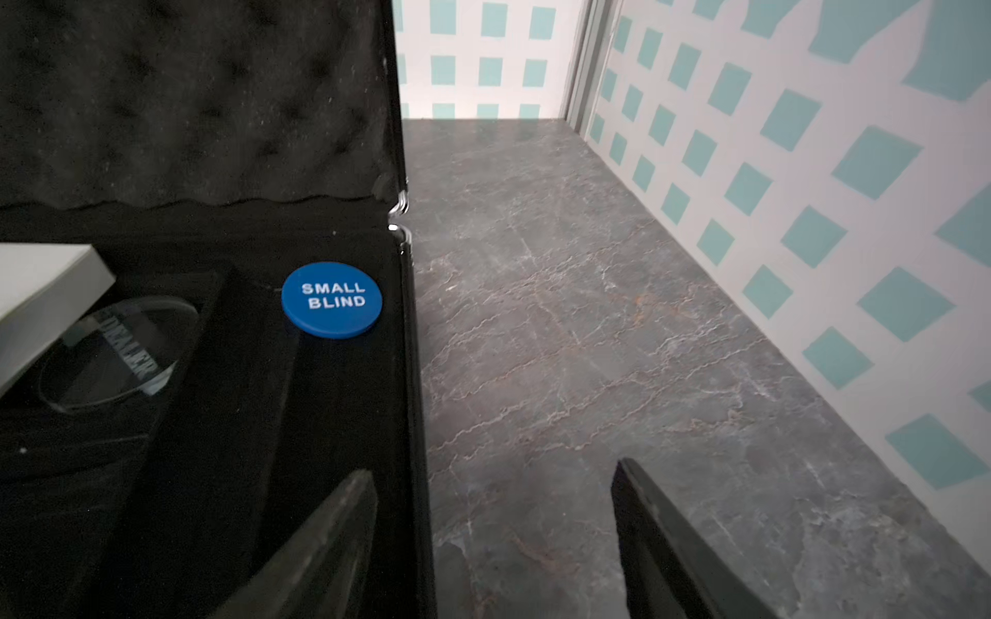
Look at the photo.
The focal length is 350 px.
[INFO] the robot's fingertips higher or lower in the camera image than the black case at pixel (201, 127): Lower
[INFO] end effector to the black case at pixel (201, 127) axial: 0.114 m
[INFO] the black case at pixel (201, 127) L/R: Left
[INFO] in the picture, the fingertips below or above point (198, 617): Above
